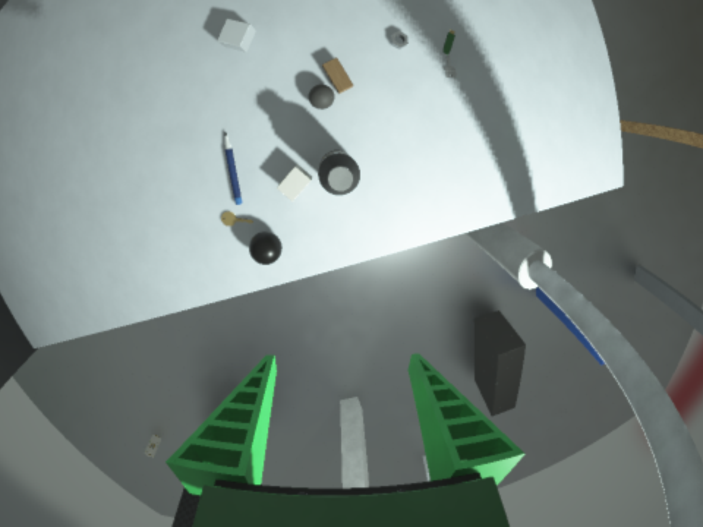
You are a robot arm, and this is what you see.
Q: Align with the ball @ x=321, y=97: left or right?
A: Left
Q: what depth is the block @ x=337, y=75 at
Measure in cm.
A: 39.7 cm
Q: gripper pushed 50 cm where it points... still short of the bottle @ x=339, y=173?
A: No
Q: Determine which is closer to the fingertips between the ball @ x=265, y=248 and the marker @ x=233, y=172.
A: The ball
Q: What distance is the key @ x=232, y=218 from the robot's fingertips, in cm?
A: 41.2 cm
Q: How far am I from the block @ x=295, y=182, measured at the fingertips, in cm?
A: 34.6 cm
